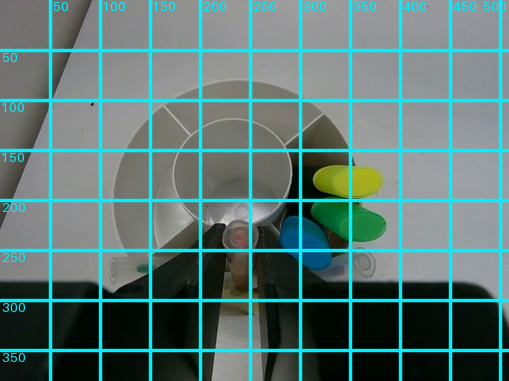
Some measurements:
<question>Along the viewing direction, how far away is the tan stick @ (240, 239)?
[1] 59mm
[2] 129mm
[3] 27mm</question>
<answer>[2]</answer>
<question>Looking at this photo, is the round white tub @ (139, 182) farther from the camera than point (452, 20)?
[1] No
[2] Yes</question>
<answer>[1]</answer>
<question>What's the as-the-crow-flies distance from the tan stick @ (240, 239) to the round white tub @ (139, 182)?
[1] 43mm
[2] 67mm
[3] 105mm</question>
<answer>[3]</answer>
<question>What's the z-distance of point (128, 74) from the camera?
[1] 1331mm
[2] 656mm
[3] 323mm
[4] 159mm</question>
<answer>[3]</answer>
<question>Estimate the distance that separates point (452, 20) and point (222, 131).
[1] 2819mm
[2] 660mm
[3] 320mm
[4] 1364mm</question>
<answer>[3]</answer>
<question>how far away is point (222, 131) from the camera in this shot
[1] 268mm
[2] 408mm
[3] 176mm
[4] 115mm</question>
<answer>[3]</answer>
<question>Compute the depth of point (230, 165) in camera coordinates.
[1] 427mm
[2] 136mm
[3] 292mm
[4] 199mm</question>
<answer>[4]</answer>
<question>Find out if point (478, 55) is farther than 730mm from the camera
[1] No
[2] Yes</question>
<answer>[1]</answer>
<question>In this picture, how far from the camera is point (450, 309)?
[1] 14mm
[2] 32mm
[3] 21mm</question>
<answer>[2]</answer>
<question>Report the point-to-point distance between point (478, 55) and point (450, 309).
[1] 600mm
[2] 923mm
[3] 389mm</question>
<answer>[3]</answer>
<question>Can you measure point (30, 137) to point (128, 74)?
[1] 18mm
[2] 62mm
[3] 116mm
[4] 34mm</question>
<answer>[3]</answer>
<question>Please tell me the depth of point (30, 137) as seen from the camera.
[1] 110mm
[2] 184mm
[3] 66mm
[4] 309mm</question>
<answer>[4]</answer>
